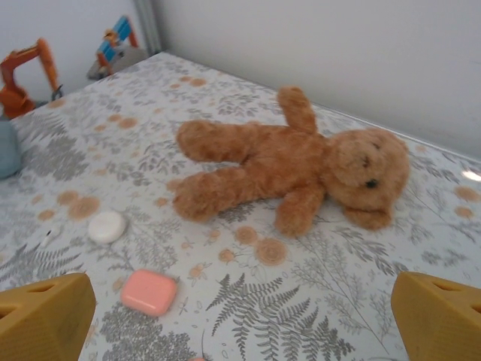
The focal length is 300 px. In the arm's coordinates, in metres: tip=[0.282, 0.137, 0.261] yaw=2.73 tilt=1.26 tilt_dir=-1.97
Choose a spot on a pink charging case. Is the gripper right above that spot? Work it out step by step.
Pink charging case: at (149, 291)
Spot straight below the gripper: below the image
Gap right in the image ≈ -0.116 m
Gap up in the image ≈ 0.108 m
Image right, in the arm's axes = (cos(yaw), sin(yaw)) = (cos(2.73), sin(2.73)) = (-0.916, 0.400)
Image up, in the arm's axes = (-sin(yaw), cos(yaw)) = (-0.400, -0.916)
Move = gap right × image right + gap up × image up = -0.116 × (-0.916, 0.400) + 0.108 × (-0.400, -0.916) = (0.063, -0.145) m
New position = tip + move = (0.282, 0.137) + (0.063, -0.145) = (0.345, -0.008) m
Length of the move = √(0.063² + (-0.145)²) = 0.158 m
Lined up (within 0.02 m)? 0.158 ≥ 0.02, so no
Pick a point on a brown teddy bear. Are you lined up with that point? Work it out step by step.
Brown teddy bear: at (297, 165)
Spot straight below the gripper: below the image
Gap right in the image ≈ 0.065 m
Gap up in the image ≈ 0.251 m
Image right, in the arm's axes = (cos(yaw), sin(yaw)) = (cos(2.73), sin(2.73)) = (-0.916, 0.400)
Image up, in the arm's axes = (-sin(yaw), cos(yaw)) = (-0.400, -0.916)
Move = gap right × image right + gap up × image up = 0.065 × (-0.916, 0.400) + 0.251 × (-0.400, -0.916) = (-0.160, -0.204) m
New position = tip + move = (0.282, 0.137) + (-0.160, -0.204) = (0.122, -0.067) m
Length of the move = √((-0.160)² + (-0.204)²) = 0.259 m
Lined up (within 0.02 m)? 0.259 ≥ 0.02, so no
